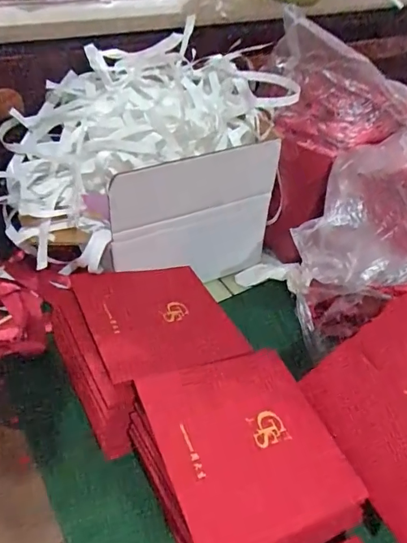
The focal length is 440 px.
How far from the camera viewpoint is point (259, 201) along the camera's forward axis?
49.1cm

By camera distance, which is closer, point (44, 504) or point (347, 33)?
point (44, 504)

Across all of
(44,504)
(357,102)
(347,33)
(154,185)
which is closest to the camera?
(44,504)

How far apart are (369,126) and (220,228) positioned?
19.8 cm

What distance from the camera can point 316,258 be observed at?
1.239 feet

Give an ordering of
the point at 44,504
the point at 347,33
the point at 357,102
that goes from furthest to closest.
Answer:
1. the point at 347,33
2. the point at 357,102
3. the point at 44,504

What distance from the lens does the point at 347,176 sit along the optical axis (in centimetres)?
39.9

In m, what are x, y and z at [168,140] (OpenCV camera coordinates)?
(-0.034, -0.126, 0.424)

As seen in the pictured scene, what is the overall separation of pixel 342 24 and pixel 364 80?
161mm

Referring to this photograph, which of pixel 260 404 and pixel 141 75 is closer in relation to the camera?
pixel 260 404

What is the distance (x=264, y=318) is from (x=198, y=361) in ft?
0.559

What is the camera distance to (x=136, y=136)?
0.404 m

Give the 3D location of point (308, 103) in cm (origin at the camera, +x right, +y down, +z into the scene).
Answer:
(11.9, -19.0, 50.0)

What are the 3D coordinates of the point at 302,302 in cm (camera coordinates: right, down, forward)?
(10.8, 3.4, 48.8)

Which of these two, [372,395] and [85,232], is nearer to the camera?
[372,395]

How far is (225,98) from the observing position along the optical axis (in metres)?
0.448

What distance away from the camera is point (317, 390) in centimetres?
38.0

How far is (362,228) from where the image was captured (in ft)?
1.229

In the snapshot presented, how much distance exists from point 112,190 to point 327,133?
0.251 meters

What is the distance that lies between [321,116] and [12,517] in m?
0.482

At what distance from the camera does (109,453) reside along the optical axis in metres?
0.380

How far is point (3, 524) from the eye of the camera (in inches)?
13.60

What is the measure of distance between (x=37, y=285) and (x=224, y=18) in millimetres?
401
